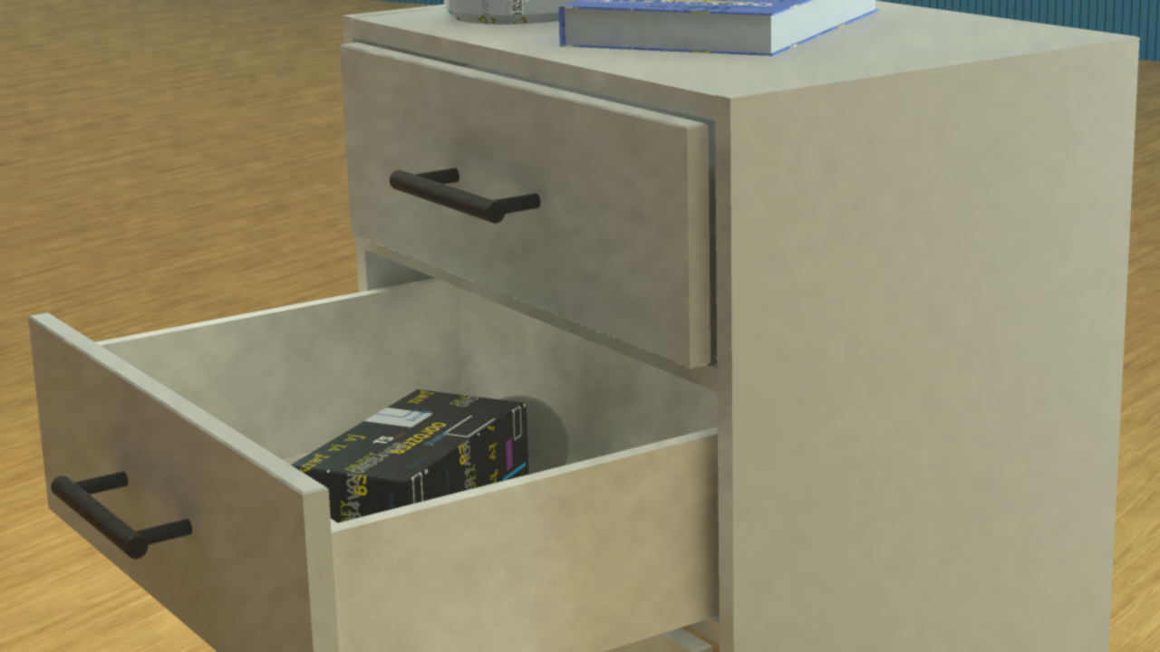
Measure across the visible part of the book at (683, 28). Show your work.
Physical size ≈ 15.4 cm
Opposite edges: (559, 28), (838, 28)
Size in pixels = 838 − 559 = 279 px
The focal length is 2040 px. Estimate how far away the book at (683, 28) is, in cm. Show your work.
Depth = focal length × physical size / size in pixels = 2040 × 15.4 / 279 = 112.6 cm
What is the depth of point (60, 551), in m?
1.81
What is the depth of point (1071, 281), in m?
1.06
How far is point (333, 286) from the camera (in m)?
2.65
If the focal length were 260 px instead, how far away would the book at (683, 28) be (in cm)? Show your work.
Depth = focal length × physical size / size in pixels = 260 × 15.4 / 279 = 14.4 cm
